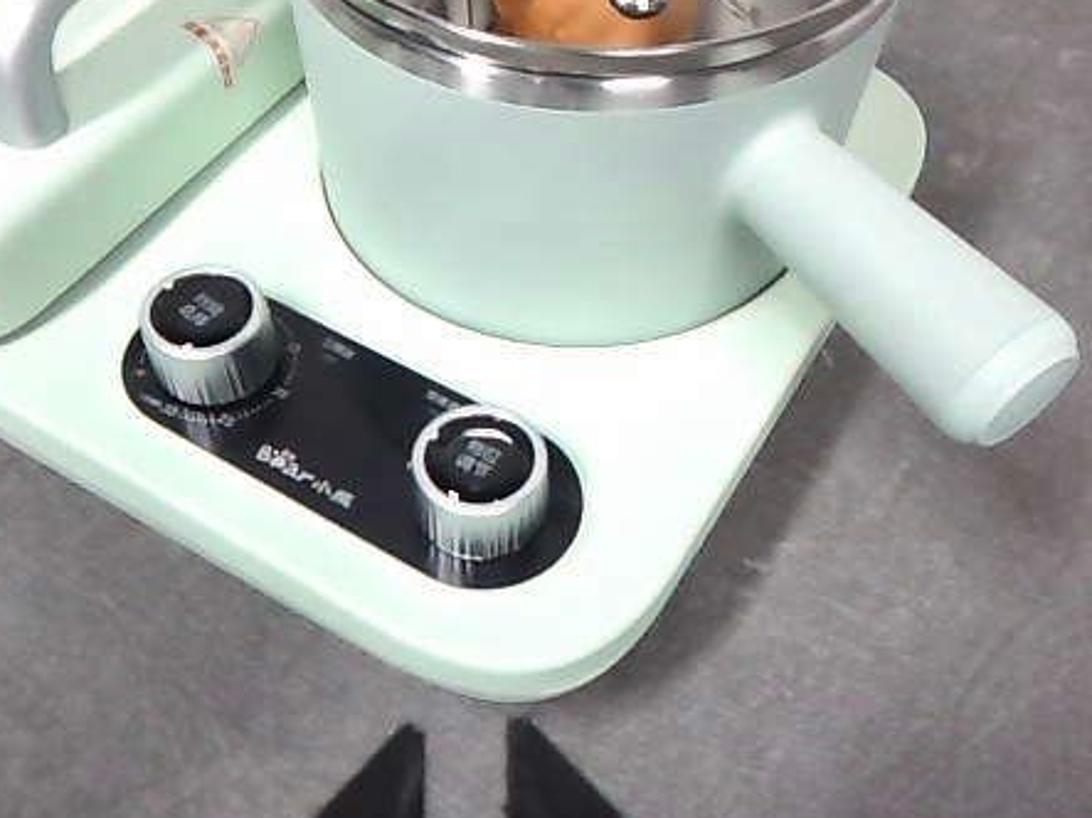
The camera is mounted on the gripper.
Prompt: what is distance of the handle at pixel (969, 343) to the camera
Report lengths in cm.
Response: 22.4

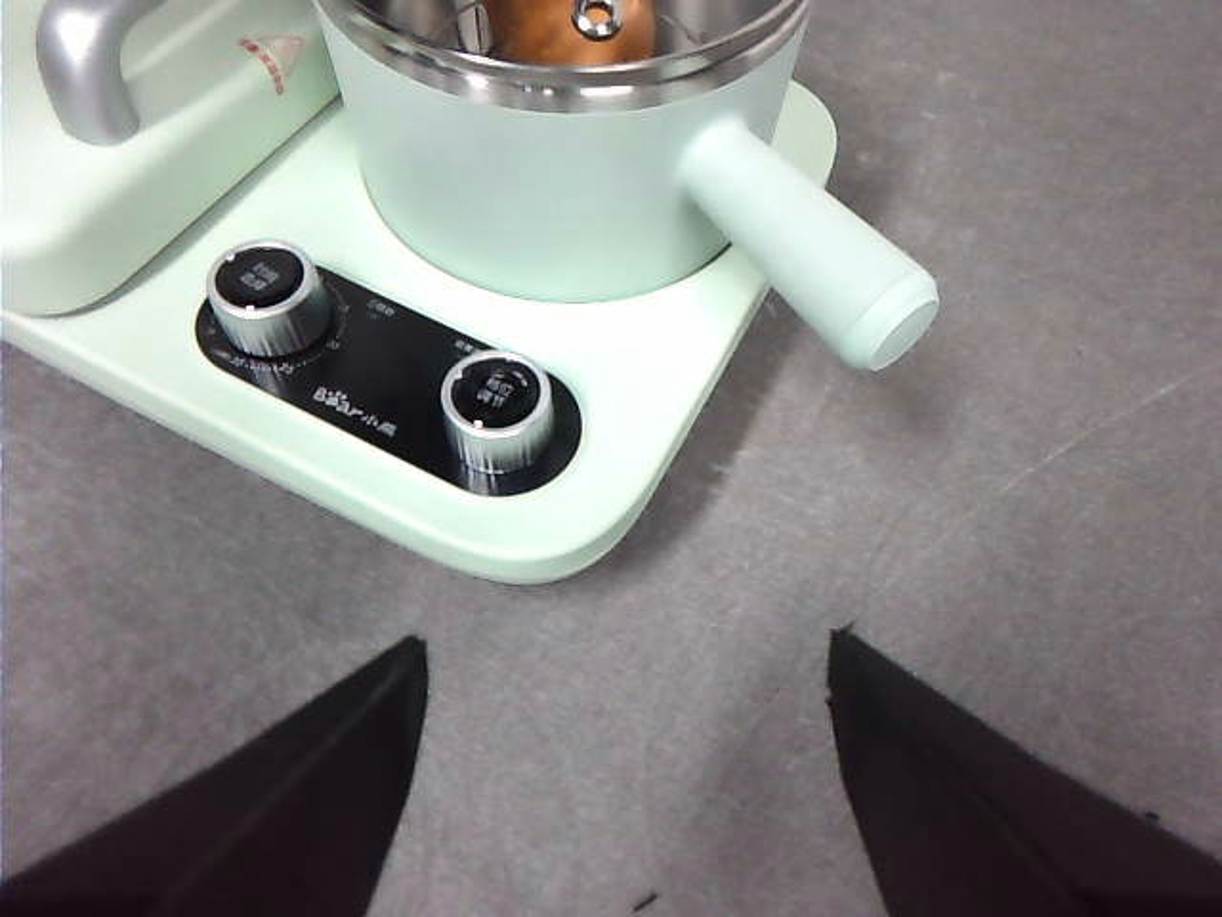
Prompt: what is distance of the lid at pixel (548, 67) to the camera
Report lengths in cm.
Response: 22.9

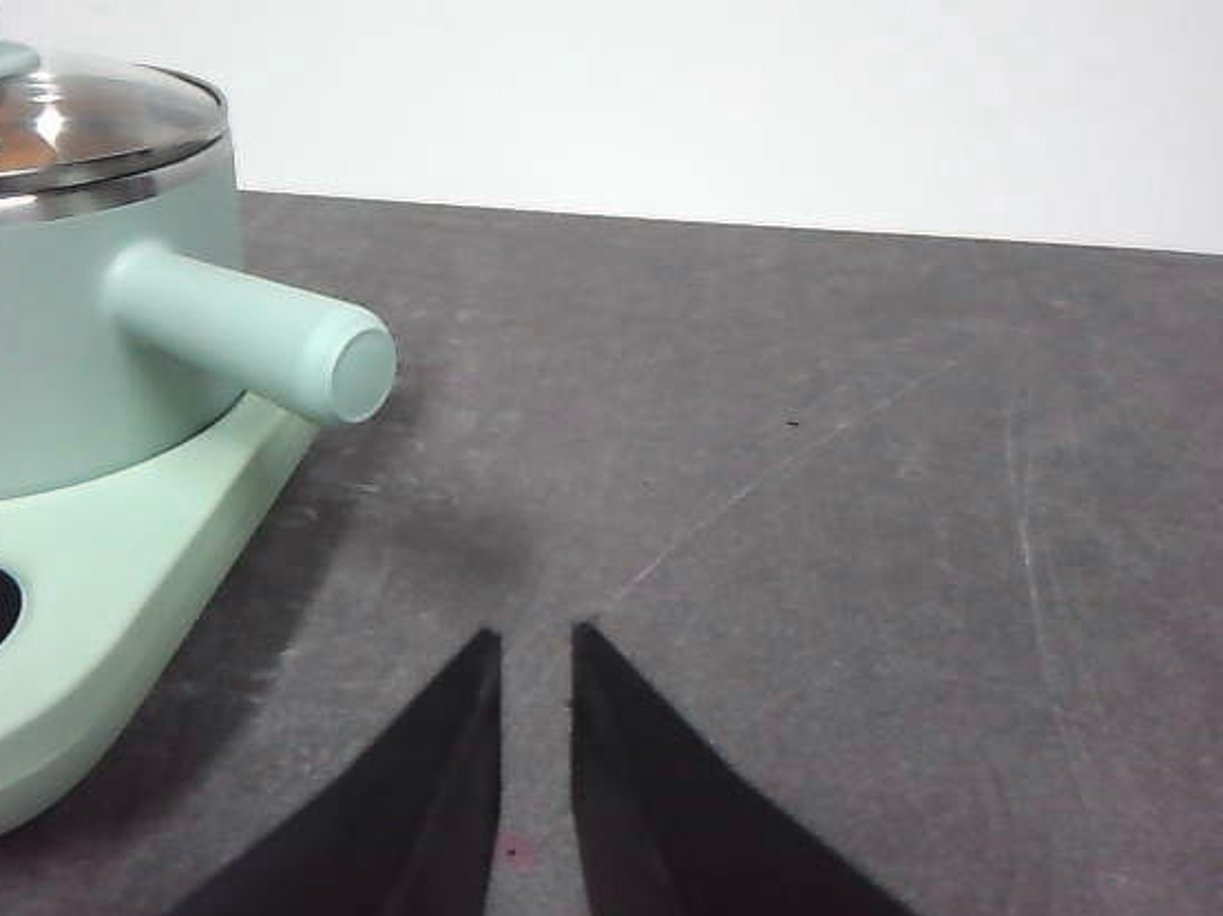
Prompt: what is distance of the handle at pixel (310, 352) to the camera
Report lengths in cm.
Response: 24.0

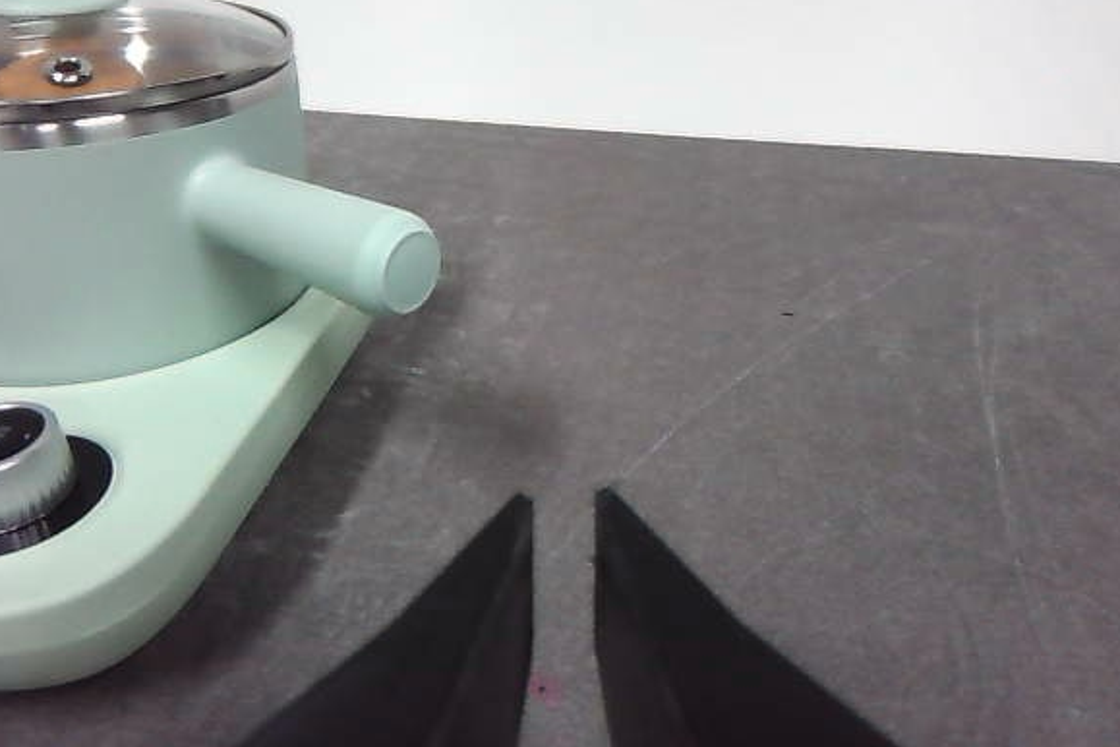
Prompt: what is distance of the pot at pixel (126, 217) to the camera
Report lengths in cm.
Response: 26.9

